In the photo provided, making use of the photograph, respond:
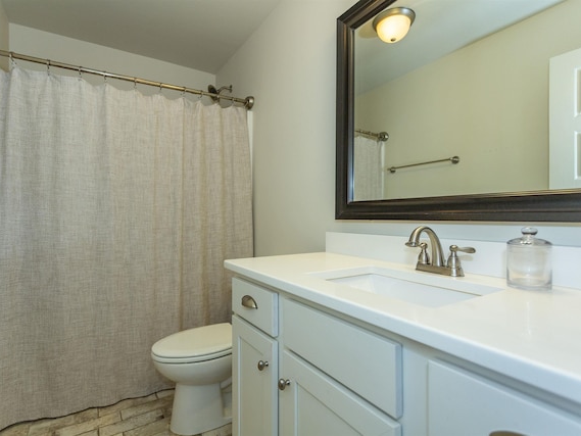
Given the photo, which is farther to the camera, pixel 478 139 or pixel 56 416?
pixel 56 416

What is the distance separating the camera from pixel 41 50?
205 cm

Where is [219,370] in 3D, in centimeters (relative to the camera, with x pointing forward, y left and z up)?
(136, 33, -71)

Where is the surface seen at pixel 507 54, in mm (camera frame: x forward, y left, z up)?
(837, -630, 473)

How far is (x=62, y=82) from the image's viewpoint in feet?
5.11

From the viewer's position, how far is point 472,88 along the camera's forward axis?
0.92 metres

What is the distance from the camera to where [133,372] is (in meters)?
1.68

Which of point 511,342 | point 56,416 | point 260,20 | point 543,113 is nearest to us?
point 511,342

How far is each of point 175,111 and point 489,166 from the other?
1.73 m

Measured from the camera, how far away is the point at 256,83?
2047 mm

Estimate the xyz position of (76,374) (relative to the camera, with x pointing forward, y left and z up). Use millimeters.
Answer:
(1562, 1142, -832)

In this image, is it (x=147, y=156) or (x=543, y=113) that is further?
(x=147, y=156)

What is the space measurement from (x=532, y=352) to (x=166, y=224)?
178 centimetres

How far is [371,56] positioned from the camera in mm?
1236

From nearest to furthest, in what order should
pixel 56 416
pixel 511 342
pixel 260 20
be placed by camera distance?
pixel 511 342 → pixel 56 416 → pixel 260 20

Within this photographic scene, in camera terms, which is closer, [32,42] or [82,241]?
[82,241]

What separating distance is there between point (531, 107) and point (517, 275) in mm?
454

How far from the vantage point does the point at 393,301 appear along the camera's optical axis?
0.59 m

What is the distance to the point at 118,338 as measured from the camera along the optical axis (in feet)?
5.44

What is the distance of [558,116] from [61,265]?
6.90 feet

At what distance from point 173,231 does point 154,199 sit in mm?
219

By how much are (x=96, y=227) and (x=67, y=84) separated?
0.78 m

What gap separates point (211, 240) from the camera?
193cm
